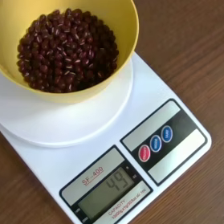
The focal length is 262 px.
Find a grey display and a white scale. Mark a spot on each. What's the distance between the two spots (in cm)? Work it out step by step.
Grey display: pixel (114, 189), depth ≈ 23.8 cm
White scale: pixel (50, 120), depth ≈ 23.3 cm
Offset across the image ≈ 8.4 cm
Depth offset = 23.8 − 23.3 = 0.5 cm
Straight-line distance = √(offset across the image² + depth offset²) = √(8.4² + 0.5²) = 8.4 cm
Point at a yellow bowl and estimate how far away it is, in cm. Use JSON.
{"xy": [122, 32], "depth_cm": 22.7}
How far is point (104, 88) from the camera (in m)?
0.239
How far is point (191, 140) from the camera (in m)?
0.250
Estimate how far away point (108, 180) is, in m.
0.239
